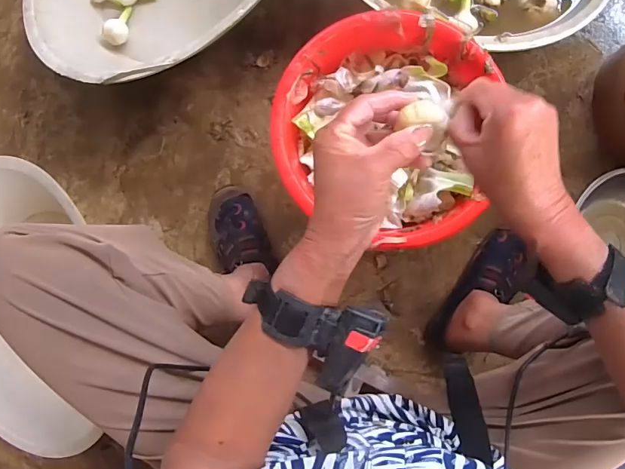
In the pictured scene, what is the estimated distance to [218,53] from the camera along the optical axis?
2.532ft

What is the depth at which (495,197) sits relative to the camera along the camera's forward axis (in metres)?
0.306

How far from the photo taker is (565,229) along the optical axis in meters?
0.293

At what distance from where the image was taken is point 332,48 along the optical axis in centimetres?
53.1

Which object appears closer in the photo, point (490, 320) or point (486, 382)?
point (486, 382)

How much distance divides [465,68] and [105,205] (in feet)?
2.168

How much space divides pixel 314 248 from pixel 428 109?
13.4 cm

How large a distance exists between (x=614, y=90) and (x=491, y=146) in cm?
51.9

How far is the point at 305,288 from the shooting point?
0.344 metres

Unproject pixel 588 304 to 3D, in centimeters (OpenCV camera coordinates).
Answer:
(20.5, 5.7, 30.1)

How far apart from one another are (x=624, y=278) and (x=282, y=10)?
28.38 inches

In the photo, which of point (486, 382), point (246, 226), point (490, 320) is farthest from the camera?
point (246, 226)

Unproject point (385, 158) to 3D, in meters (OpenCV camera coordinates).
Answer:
(0.052, -0.054, 0.325)

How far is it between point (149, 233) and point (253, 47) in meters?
0.381

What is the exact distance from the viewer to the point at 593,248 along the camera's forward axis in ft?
0.964

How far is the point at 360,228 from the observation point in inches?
13.13

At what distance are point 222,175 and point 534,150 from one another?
582mm

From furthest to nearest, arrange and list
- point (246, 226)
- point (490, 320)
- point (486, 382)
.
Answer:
point (246, 226)
point (490, 320)
point (486, 382)

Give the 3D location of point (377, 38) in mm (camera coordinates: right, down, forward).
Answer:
(77, -244, 536)

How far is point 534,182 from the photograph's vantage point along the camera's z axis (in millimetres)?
290

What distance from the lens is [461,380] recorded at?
1.688 ft

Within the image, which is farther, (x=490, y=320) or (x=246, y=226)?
(x=246, y=226)
